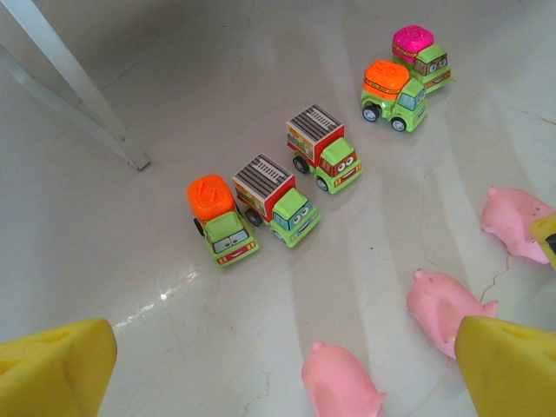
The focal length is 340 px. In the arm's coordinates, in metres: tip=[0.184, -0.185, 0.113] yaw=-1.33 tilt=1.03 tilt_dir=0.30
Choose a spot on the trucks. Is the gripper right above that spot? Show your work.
Trucks: at (274, 198)
Going straight down, the gripper lands at: (300, 374)
Gap right in the picture ≈ -0.012 m
Gap up in the picture ≈ 0.091 m
Picture right, in the arm's axes = (cos(yaw), sin(yaw)) = (cos(-1.33), sin(-1.33)) = (0.238, -0.971)
Picture up, in the arm's axes = (-sin(yaw), cos(yaw)) = (0.971, 0.238)
Move = gap right × picture right + gap up × picture up = -0.012 × (0.238, -0.971) + 0.091 × (0.971, 0.238) = (0.086, 0.033) m
Target = tip + move = (0.184, -0.185) + (0.086, 0.033) = (0.270, -0.152) m
Length of the move = √(0.086² + 0.033²) = 0.092 m
Lined up (within 0.02 m)? 0.092 ≥ 0.02, so no
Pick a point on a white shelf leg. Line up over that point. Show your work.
White shelf leg: at (69, 69)
Going straight down, the gripper lands at: (300, 374)
Gap right in the picture ≈ -0.120 m
Gap up in the picture ≈ 0.148 m
Picture right, in the arm's axes = (cos(yaw), sin(yaw)) = (cos(-1.33), sin(-1.33)) = (0.238, -0.971)
Picture up, in the arm's axes = (-sin(yaw), cos(yaw)) = (0.971, 0.238)
Move = gap right × picture right + gap up × picture up = -0.120 × (0.238, -0.971) + 0.148 × (0.971, 0.238) = (0.115, 0.152) m
Target = tip + move = (0.184, -0.185) + (0.115, 0.152) = (0.299, -0.033) m
Length of the move = √(0.115² + 0.152²) = 0.191 m
Lined up to begin with (within 0.02 m)? 0.191 ≥ 0.02, so no
